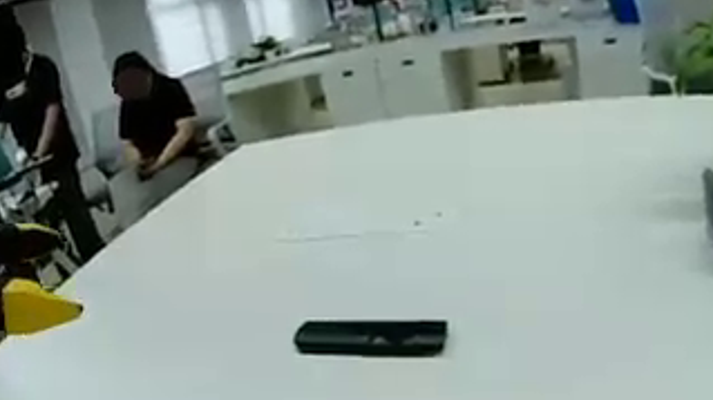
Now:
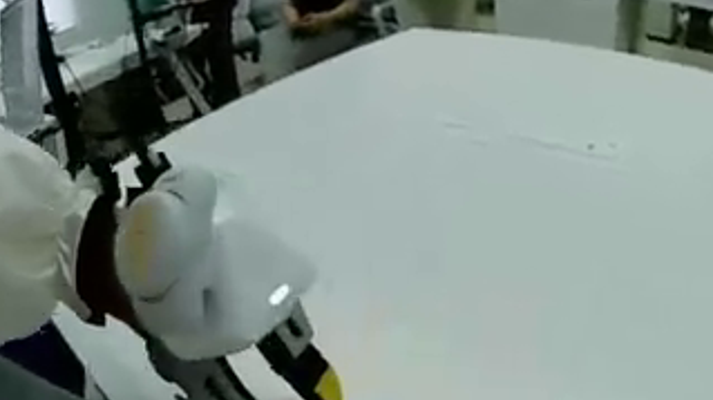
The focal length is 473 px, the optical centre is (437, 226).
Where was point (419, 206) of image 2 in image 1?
[261, 333]
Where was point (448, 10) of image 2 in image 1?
[283, 114]
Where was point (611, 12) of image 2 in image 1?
[436, 72]
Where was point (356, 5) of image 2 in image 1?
[190, 132]
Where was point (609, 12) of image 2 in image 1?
[434, 73]
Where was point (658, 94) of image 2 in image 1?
[484, 144]
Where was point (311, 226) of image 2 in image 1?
[167, 379]
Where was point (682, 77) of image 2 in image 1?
[510, 117]
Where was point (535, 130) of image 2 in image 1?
[364, 221]
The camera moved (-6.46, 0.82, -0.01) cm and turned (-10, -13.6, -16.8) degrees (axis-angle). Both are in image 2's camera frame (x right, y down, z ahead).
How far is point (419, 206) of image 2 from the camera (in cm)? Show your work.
Match in image 1: (261, 333)
Lens distortion: too large to triangulate
Estimated depth ≈ 51.0 cm
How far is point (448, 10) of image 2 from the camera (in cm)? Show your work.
Match in image 1: (283, 114)
Lens distortion: too large to triangulate
Estimated depth ≈ 325.1 cm
